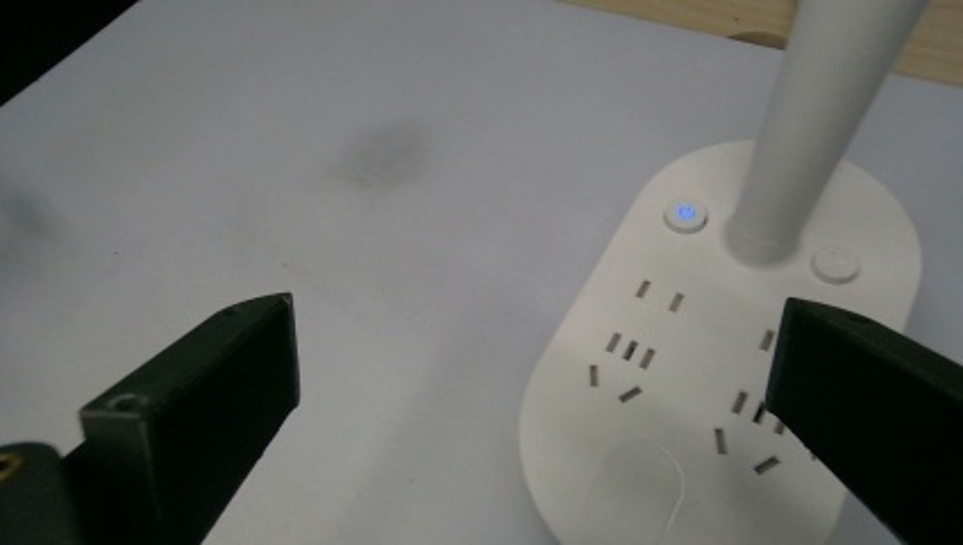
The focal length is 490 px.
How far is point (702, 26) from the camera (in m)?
0.281
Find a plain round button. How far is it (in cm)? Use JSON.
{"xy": [836, 264], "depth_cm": 16.4}
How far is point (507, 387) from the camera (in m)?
0.207
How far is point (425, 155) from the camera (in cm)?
28.2
